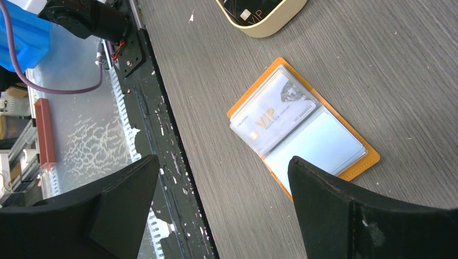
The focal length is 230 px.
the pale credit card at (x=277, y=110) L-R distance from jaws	right: 6 cm
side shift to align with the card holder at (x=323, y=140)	right: 11 cm
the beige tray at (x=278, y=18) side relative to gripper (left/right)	right
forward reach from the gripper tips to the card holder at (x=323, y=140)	7 cm
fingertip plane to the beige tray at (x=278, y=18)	19 cm
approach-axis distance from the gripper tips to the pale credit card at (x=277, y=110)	11 cm
